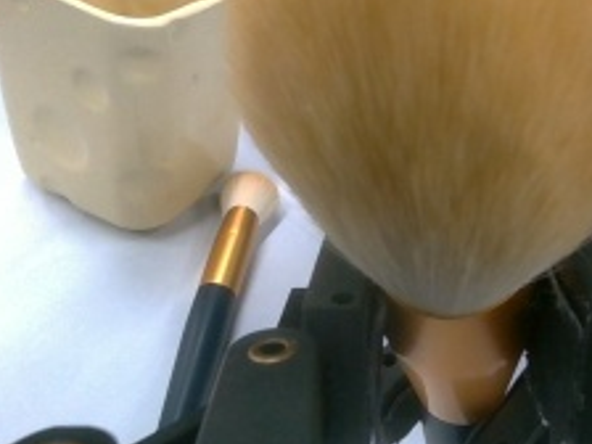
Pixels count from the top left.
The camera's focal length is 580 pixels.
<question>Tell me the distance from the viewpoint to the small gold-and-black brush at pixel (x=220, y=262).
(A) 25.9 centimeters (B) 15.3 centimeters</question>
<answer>A</answer>
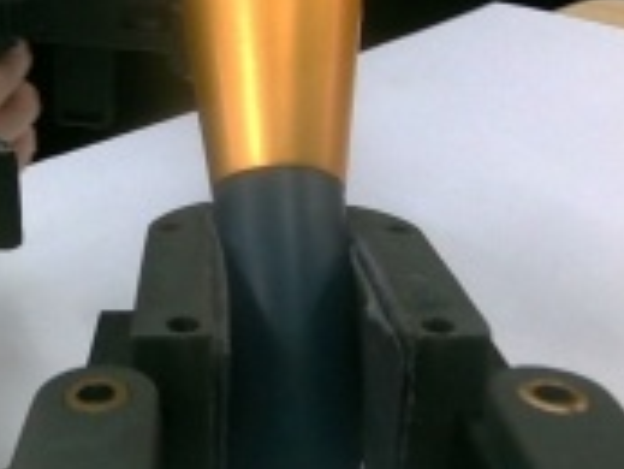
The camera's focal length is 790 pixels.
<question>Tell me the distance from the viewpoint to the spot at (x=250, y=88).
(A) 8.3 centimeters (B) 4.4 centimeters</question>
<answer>A</answer>
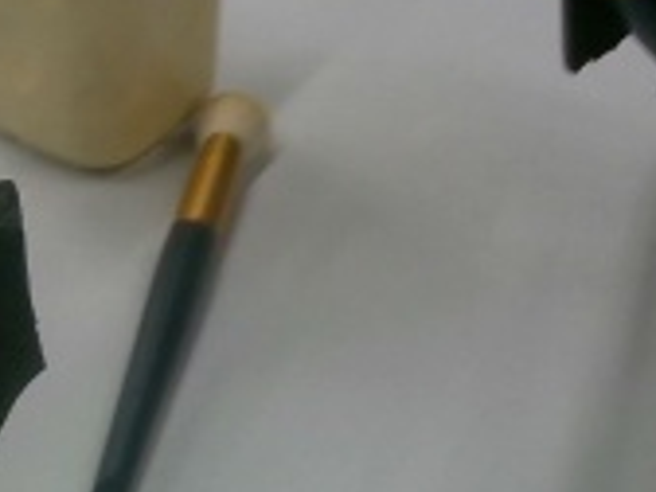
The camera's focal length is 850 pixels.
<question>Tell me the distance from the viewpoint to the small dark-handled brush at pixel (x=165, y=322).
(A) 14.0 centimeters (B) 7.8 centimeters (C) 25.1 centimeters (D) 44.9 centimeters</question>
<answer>C</answer>
